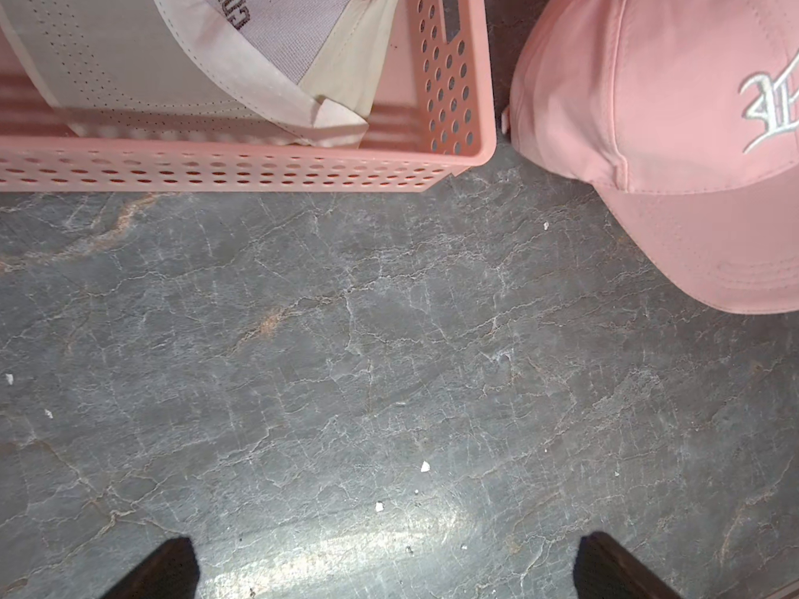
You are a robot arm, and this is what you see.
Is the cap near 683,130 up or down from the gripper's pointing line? up
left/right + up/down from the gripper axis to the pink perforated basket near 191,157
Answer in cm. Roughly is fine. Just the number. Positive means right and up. (-11, 7)
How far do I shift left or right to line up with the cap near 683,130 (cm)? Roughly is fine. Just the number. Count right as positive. 18
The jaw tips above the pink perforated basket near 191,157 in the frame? no
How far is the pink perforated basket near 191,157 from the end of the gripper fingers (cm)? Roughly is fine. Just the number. 21
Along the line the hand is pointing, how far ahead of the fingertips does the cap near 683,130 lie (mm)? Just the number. 203
